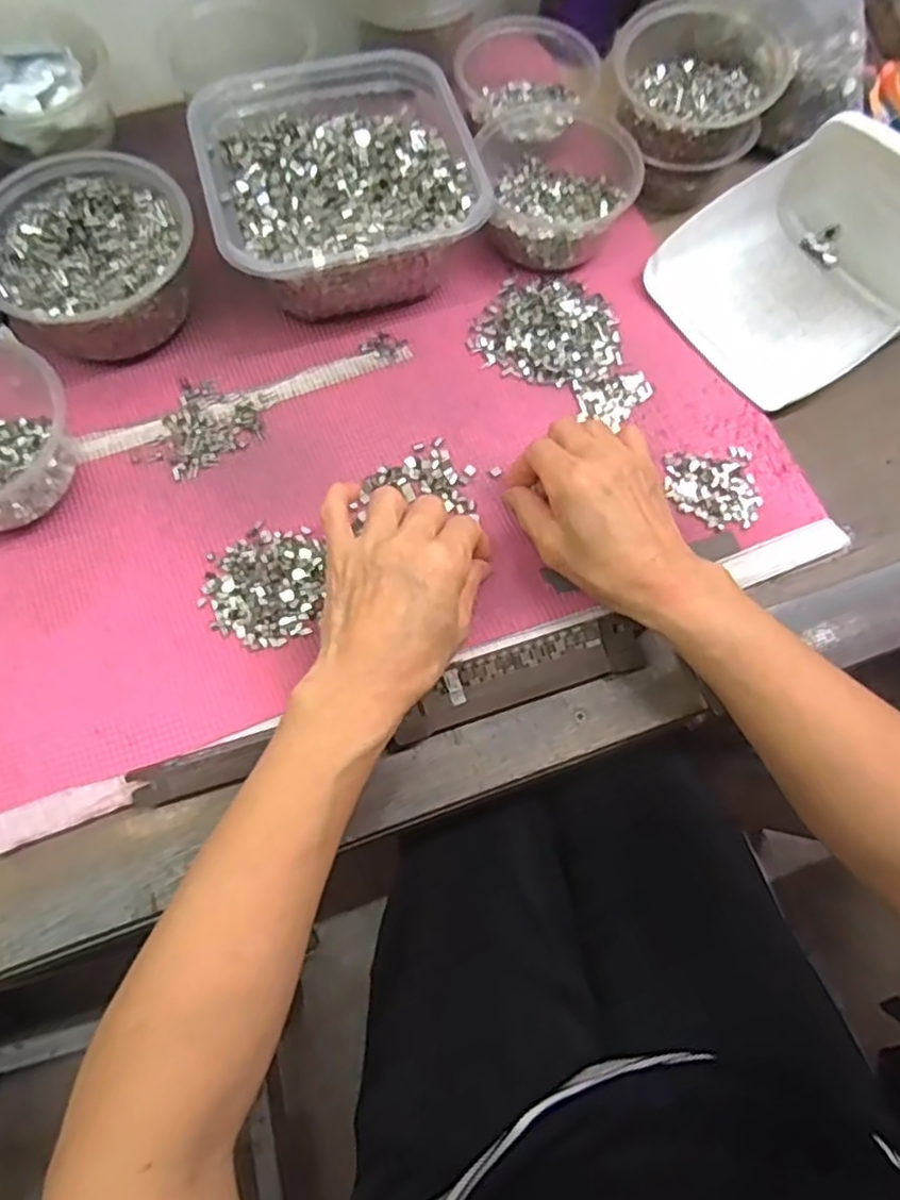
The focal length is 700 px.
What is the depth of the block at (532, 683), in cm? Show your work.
Edges: (407, 714), (642, 634)
Actual size ≈ 14.5 cm
Size in the image = √((642 - 407)² + (714 - 634)²) = 248 px
Distance from the camera = focal length × actual size / size in the image = 700 × 14.5 / 248 = 40.9 cm
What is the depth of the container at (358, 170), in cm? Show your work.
Edges: (210, 220), (481, 160)
Actual size ≈ 19.1 cm
Size in the image = √((481 - 210)² + (220 - 160)²) = 278 px
Distance from the camera = focal length × actual size / size in the image = 700 × 19.1 / 278 = 48.1 cm
